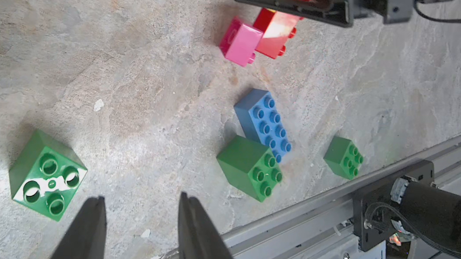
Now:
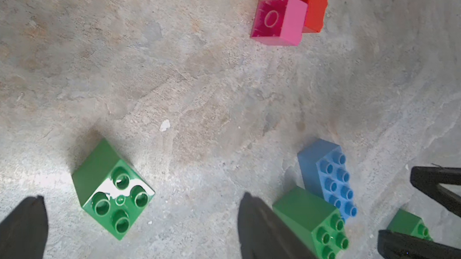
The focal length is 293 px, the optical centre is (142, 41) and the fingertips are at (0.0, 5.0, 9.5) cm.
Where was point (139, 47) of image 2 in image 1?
[58, 34]
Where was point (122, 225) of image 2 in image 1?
[57, 207]
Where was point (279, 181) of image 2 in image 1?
[220, 134]
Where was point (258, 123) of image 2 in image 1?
[192, 85]
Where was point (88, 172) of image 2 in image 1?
[22, 165]
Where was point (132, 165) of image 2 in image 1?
[70, 149]
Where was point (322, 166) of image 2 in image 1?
[254, 113]
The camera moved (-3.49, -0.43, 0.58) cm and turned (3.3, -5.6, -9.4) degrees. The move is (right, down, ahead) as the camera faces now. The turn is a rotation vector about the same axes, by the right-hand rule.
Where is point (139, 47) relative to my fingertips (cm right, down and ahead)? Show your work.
In image 1: (58, 34)
Lens distortion: small
Without the rotation = (58, 34) rotated by (-3.3, 5.6, 9.4) degrees = (89, 40)
Disparity in x = 89 - 139 = -50 px
Pixels from centre = 89 - 142 = -53 px
Depth = (focal length * move right - pixels from centre * move ahead) / disparity = (293 * (-3.49) - (-53) * 0.58) / (-50) = (-1022.57 - (-30.74)) / (-50) = -991.83 / (-50) = 19.8 cm
Right of the camera = (x - centre x) * depth / focal length = (139 - 142) * 19.8 / 293 = -0.2 cm
Down from the camera = (y - centre y) * depth / focal length = (47 - 41) * 19.8 / 293 = 0.4 cm
From the fingertips = (right, down, depth) - fingertips = (-0.2, 0.4, 19.8) - (0.0, 5.0, 9.5) = (-0.2, -4.6, 10.3) cm
Would the fingertips close on that exact spot? no
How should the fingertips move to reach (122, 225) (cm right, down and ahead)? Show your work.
In image 1: (57, 207)
Lens distortion: small
Without the rotation = (57, 207) rotated by (-3.3, 5.6, 9.4) degrees = (58, 211)
Disparity in x = 58 - 122 = -64 px
Pixels from centre = 58 - 142 = -84 px
Depth = (focal length * move right - pixels from centre * move ahead) / disparity = (293 * (-3.49) - (-84) * 0.58) / (-64) = (-1022.57 - (-48.72)) / (-64) = -973.85 / (-64) = 15.2 cm
Right of the camera ≈ -1.0 cm
Down from the camera ≈ 8.9 cm
From the fingertips = (right, down, depth) - fingertips = (-1.0, 8.9, 15.2) - (0.0, 5.0, 9.5) = (-1.0, 3.9, 5.7) cm
Would the fingertips close on that exact spot? no
